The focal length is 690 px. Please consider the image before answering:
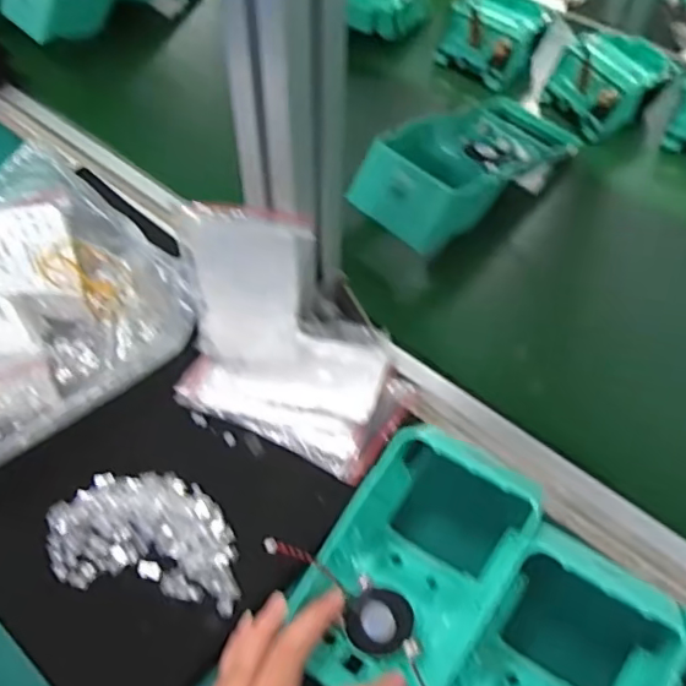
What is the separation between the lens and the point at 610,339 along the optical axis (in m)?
0.519

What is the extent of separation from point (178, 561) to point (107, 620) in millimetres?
48

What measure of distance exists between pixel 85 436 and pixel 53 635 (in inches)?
4.40

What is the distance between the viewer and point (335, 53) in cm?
34.4

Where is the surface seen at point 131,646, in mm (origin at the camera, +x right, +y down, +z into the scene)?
(-112, 161, 347)

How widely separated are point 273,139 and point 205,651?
0.264m

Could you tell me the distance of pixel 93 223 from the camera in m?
0.502

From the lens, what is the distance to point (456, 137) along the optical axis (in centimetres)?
56.8

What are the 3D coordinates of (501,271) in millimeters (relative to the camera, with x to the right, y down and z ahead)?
(117, -52, 540)

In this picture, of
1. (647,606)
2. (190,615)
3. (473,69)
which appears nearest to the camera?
(647,606)

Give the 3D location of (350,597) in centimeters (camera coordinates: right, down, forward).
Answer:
(0.4, 13.1, 34.6)

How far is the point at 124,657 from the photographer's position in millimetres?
344

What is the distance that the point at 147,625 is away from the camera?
0.350 metres

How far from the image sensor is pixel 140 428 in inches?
16.36

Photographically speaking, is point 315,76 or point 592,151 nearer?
point 315,76

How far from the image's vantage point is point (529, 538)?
33.7cm

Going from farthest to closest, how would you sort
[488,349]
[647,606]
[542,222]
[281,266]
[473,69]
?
[473,69], [542,222], [488,349], [281,266], [647,606]

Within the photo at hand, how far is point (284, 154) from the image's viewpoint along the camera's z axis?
360mm

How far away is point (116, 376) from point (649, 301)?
38.5 centimetres

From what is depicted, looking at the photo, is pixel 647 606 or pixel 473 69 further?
pixel 473 69

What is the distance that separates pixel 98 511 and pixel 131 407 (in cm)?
6.7

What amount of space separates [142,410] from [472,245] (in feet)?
0.919

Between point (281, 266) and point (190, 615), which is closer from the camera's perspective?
point (190, 615)
